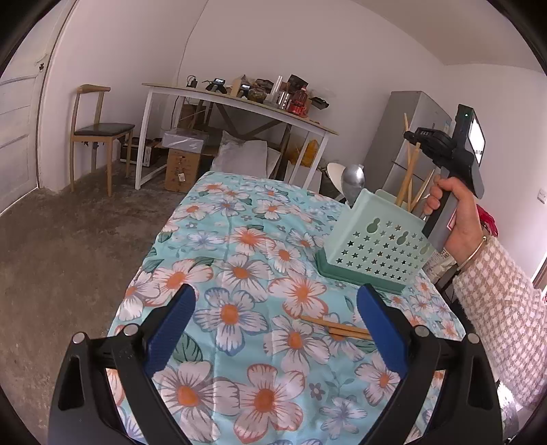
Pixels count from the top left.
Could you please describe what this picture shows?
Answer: A hand holds a dark device above a pale green container of utensils on a floral-patterned surface, with a cluttered table and a chair in the background.
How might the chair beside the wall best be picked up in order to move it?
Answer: By its backrest and seat
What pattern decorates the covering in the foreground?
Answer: It bears a print of large flowers in orange, pink and blue tones.
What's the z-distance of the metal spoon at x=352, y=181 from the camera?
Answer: 25.9 cm
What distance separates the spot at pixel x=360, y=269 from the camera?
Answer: 29.7 cm
